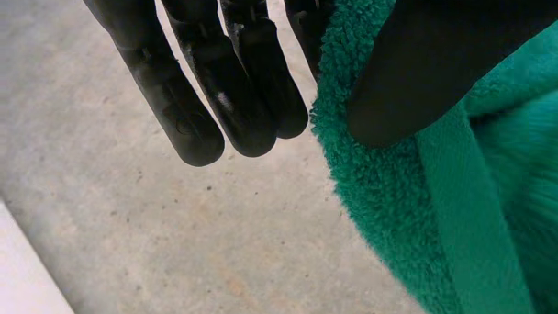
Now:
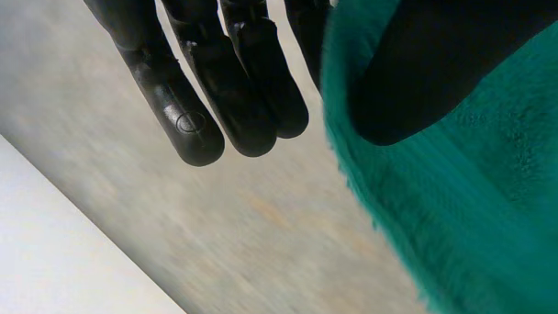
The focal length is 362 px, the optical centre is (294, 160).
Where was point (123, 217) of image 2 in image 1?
[78, 263]
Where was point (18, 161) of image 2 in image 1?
out of view
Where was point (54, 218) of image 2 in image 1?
[0, 253]
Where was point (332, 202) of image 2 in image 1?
[307, 285]
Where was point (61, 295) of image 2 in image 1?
out of view
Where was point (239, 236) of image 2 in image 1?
[200, 306]
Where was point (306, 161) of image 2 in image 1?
[287, 236]
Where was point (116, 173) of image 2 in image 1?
[82, 214]
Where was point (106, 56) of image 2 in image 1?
[102, 91]
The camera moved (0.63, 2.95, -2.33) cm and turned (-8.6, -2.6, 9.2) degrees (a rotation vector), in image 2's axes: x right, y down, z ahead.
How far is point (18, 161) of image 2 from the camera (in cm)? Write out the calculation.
In image 1: out of view, so can't triangulate
Depth by eye ≈ 75.8 cm
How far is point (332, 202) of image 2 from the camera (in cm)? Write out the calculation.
In image 1: (307, 285)
Lens distortion: small
Without the rotation = (307, 285) rotated by (8.6, 2.6, -9.2) degrees = (338, 223)
Disparity in y = 223 - 202 = 21 px
Pixels from centre = 223 - 160 = 63 px
Depth = (focal length · move down - pixels from centre · move ahead) / disparity = (362 · 2.95 - 63 · (-2.33)) / 21 = (1067.9 - (-146.79)) / 21 = 1214.69 / 21 = 57.8 cm
